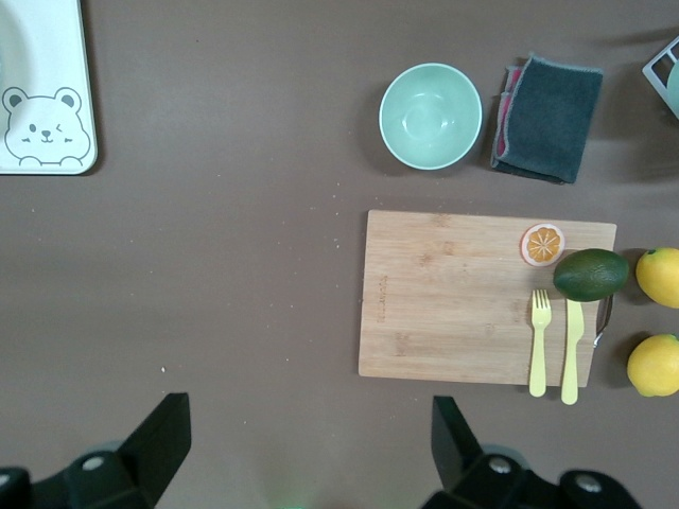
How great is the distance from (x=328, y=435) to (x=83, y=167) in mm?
519

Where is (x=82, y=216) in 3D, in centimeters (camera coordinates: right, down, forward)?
(-36.3, -5.5, 56.9)

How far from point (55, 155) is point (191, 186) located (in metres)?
0.187

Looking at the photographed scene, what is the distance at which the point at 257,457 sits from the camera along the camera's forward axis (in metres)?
0.637

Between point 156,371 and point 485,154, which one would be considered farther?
point 156,371

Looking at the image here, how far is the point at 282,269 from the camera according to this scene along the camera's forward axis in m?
0.575

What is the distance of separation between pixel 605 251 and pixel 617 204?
0.091 m

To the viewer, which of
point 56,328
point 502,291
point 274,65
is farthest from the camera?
point 56,328

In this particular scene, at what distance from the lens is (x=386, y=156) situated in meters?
0.541

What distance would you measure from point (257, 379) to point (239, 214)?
0.804ft

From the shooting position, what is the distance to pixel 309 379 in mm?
607

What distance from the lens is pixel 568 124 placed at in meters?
0.509

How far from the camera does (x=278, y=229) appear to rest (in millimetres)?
564

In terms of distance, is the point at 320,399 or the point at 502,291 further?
the point at 320,399

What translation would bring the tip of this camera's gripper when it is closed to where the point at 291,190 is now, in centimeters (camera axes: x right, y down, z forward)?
(-5.8, -14.8, 38.9)

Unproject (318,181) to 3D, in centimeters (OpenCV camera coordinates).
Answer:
(-3.1, -9.9, 55.0)

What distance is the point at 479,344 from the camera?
574 millimetres

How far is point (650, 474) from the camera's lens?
2.033ft

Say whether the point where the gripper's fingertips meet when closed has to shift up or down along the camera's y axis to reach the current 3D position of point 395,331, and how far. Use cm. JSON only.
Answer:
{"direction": "down", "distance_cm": 4.5}

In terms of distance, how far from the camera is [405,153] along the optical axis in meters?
0.510

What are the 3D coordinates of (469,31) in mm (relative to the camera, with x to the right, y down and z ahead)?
(159, -281, 508)

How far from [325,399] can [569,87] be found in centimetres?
53.3

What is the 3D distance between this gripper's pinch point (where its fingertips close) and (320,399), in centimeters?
47.6

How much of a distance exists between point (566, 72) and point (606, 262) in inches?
9.31

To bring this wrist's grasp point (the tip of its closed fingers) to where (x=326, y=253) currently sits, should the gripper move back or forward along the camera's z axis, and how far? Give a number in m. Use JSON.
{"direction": "forward", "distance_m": 0.405}

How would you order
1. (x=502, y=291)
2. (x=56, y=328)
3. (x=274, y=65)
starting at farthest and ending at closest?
(x=56, y=328), (x=502, y=291), (x=274, y=65)
